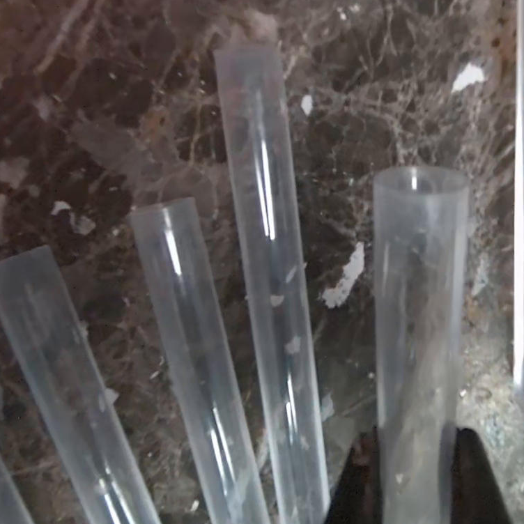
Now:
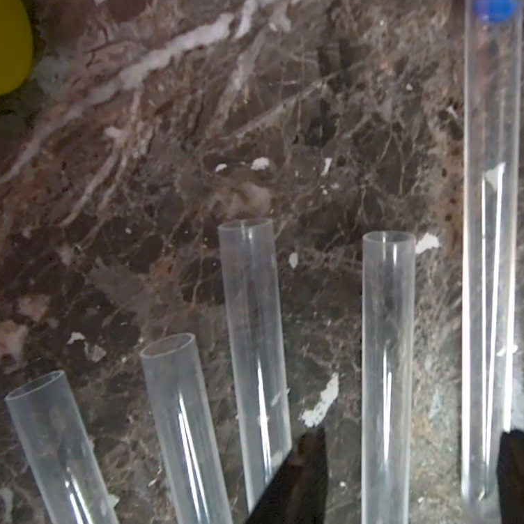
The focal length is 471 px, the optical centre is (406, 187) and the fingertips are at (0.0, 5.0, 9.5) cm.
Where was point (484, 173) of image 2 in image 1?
out of view
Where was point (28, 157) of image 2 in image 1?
out of view
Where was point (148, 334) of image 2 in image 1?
[141, 200]
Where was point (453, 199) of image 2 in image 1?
[502, 18]
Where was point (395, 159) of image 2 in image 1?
out of view
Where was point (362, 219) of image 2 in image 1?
[389, 49]
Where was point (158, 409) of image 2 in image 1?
[155, 289]
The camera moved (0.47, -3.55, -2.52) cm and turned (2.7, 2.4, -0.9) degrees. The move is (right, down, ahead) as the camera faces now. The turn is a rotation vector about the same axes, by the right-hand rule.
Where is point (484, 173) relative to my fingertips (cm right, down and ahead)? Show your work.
In image 1: out of view, so can't triangulate
Estimated depth: about 13.8 cm
Right of the camera = (x - centre x) * depth / focal length = (484 - 406) * 13.8 / 471 = 2.3 cm
Down from the camera = (y - centre y) * depth / focal length = (173 - 187) * 13.8 / 471 = -0.4 cm
Offset = (right, down, depth) - fingertips = (2.3, -0.4, 13.8) - (0.0, 5.0, 9.5) = (2.3, -5.4, 4.3) cm
Between the fingers? no
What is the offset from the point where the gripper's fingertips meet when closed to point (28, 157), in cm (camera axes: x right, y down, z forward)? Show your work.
In image 1: out of view, so can't triangulate
Estimated depth: about 14.4 cm
Right of the camera = (x - centre x) * depth / focal length = (28 - 406) * 14.4 / 471 = -11.6 cm
Down from the camera = (y - centre y) * depth / focal length = (157 - 187) * 14.4 / 471 = -0.9 cm
Offset = (right, down, depth) - fingertips = (-11.6, -0.9, 14.4) - (0.0, 5.0, 9.5) = (-11.6, -5.9, 4.9) cm
Between the fingers? no
